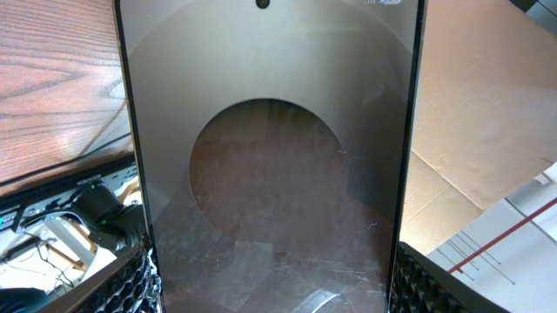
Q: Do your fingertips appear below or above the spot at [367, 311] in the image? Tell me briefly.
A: In the image, the fingertips are above the spot at [367, 311].
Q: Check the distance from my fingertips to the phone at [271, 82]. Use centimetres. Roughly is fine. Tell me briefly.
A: My estimate: 6 centimeters.
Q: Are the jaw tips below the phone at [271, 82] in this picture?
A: Yes.
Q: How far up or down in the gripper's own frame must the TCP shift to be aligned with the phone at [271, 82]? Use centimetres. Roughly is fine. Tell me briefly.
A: You'd move 6 centimeters up.
